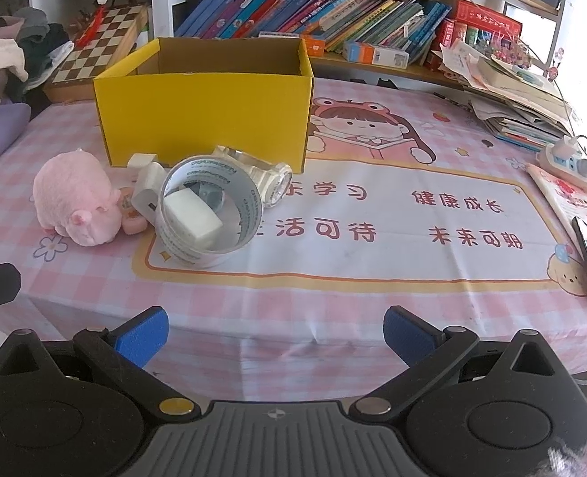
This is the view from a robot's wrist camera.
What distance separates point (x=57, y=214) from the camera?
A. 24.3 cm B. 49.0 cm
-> A.
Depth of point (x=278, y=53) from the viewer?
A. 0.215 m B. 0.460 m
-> B.
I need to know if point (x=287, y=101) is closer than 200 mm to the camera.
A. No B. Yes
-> A.
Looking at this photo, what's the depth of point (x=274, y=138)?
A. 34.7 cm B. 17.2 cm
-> A.
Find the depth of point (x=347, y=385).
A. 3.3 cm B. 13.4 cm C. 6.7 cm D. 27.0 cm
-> D.
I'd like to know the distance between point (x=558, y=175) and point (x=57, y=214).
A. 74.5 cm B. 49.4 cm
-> A.
